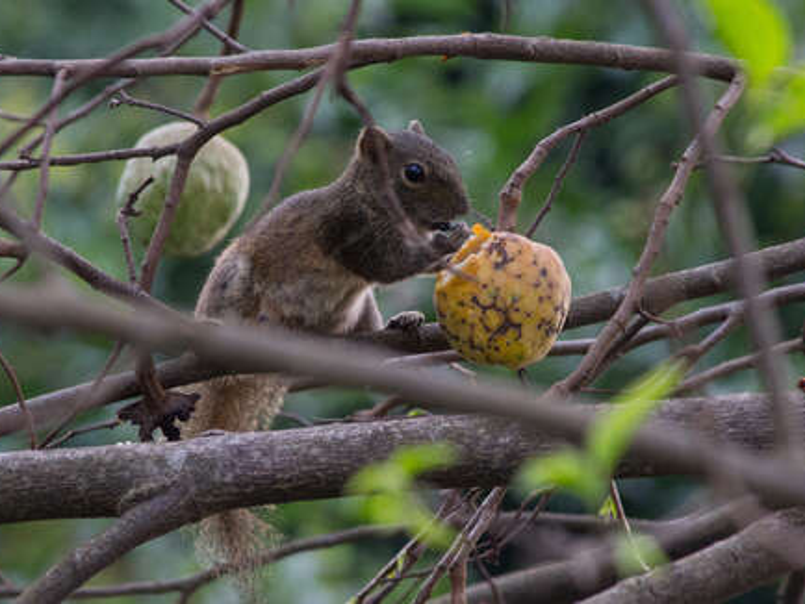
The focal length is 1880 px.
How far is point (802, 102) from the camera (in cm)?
60.8
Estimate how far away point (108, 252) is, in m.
1.58
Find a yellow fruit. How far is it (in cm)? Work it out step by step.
Pixel: (503, 299)
Edges: (501, 364), (503, 232)
Apparent size = √((503 − 501)² + (364 − 232)²) = 132 px
Actual size ≈ 6.2 cm
Depth = focal length × actual size ÷ apparent size = 1880 × 6.2 ÷ 132 = 88.3 cm
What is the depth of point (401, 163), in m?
1.24
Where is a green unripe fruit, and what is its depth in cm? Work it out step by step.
Pixel: (197, 197)
Edges: (117, 197), (247, 186)
Apparent size = √((247 − 117)² + (197 − 186)²) = 130 px
Actual size ≈ 7.7 cm
Depth = focal length × actual size ÷ apparent size = 1880 × 7.7 ÷ 130 = 111.4 cm
